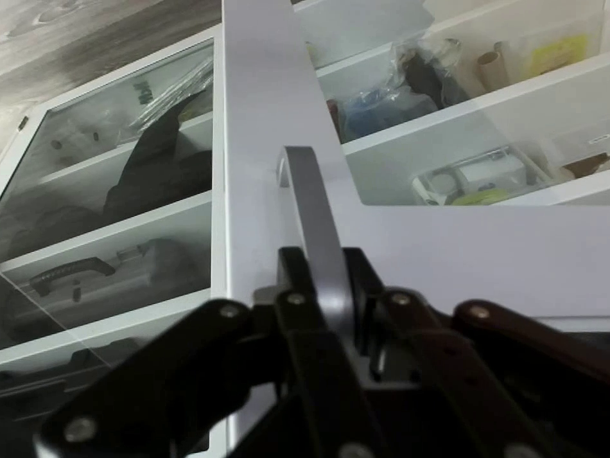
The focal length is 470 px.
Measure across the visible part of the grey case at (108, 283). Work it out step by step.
Real size ≈ 35.5 cm
Opposite edges: (4, 314), (192, 260)
Size in pixels = √((192 - 4)² + (314 - 260)²) = 196 px
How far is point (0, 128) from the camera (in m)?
1.442
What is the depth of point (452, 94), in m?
0.831
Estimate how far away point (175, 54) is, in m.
1.151
